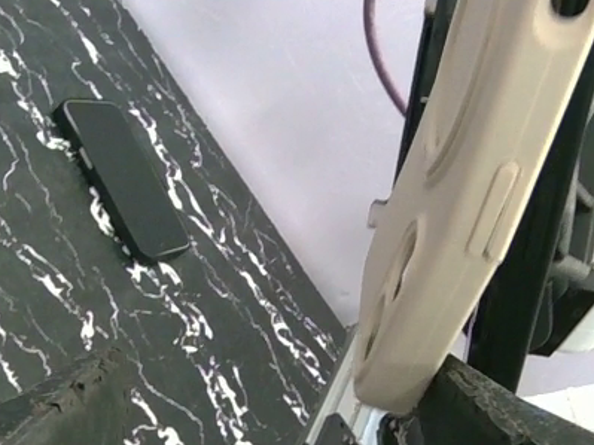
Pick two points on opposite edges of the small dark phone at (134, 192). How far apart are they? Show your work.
True size ≈ 15.4 cm
Edges: (84, 100), (171, 258)
Size in the image = sqrt((171 - 84)^2 + (258 - 100)^2) = 180 px
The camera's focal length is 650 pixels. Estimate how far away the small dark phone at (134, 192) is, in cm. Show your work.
Distance = focal length * true size / size in the image = 650 * 15.4 / 180 = 55.6 cm
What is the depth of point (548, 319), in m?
0.314
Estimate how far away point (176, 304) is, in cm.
53.8
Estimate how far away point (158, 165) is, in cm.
60.9
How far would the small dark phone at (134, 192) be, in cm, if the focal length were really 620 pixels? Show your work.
Distance = focal length * true size / size in the image = 620 * 15.4 / 180 = 53.0 cm
